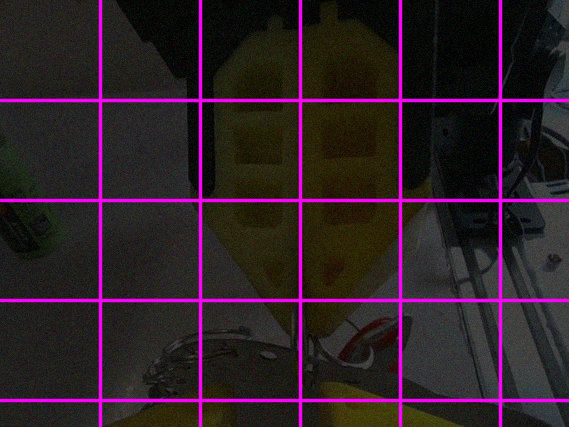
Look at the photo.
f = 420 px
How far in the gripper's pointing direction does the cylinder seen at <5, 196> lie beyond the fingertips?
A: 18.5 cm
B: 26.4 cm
B
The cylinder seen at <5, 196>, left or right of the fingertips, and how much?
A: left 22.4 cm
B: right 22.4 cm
A
